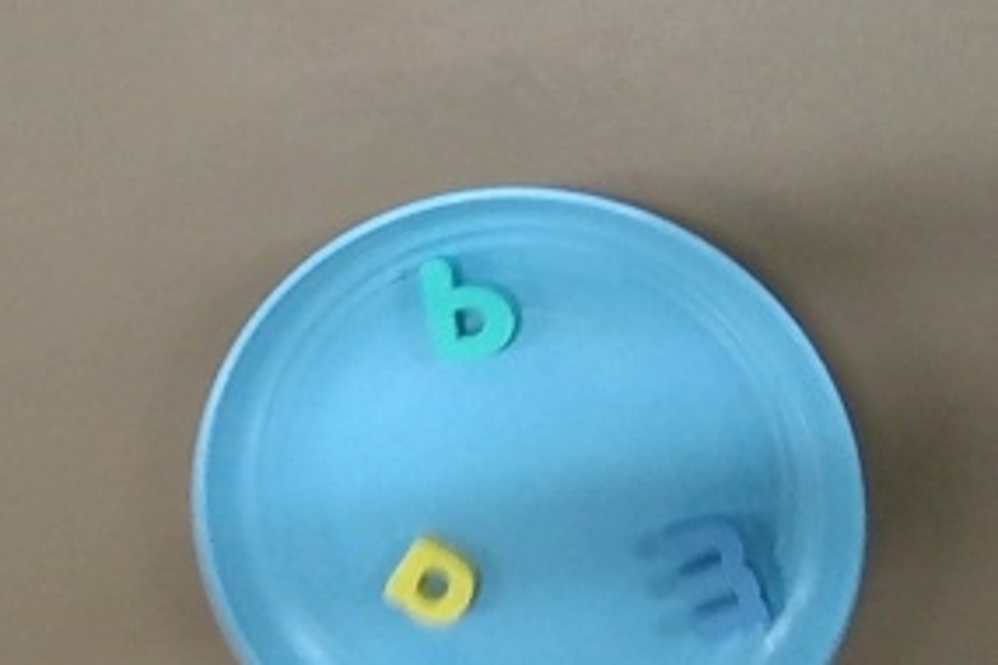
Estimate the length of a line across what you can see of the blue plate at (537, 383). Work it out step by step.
Physical size ≈ 19.5 cm
Edge pixels: (194, 507), (863, 507)
Apparent size = 863 − 194 = 669 px
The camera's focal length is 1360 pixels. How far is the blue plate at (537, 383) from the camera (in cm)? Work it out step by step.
Distance = focal length × physical size ÷ apparent size = 1360 × 19.5 ÷ 669 = 39.6 cm
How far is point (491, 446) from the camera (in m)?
0.412
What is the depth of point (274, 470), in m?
0.418
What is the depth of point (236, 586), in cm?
41.9
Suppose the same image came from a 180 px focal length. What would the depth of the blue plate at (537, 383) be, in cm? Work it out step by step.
Distance = focal length × physical size ÷ apparent size = 180 × 19.5 ÷ 669 = 5.2 cm
